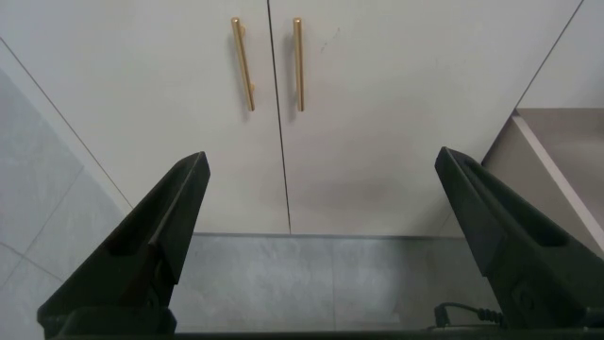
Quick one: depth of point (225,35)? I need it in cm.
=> Along the camera's viewing axis, point (225,35) is 42.0 centimetres out.
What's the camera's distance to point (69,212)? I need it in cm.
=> Along the camera's viewing axis, point (69,212) is 60.5 centimetres out.
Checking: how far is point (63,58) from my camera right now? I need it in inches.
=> The depth of point (63,58) is 17.9 inches.
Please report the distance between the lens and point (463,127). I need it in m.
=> Along the camera's viewing axis, point (463,127) is 0.547 metres out.
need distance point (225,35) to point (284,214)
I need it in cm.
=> distance from point (225,35) to point (284,214) is roughly 45.9 centimetres
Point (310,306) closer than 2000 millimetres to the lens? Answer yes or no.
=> Yes
